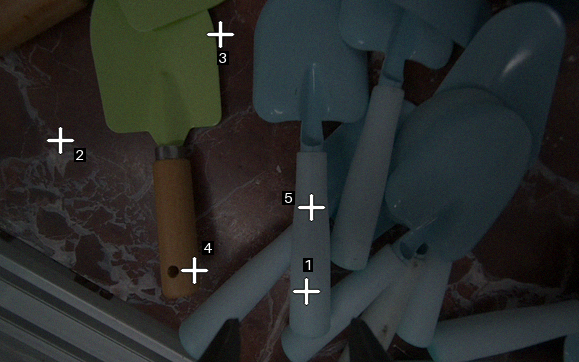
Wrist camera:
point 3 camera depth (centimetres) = 16.6
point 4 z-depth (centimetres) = 16.4
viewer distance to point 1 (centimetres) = 14.7
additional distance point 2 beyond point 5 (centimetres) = 3.5
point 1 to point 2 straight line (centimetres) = 19.0
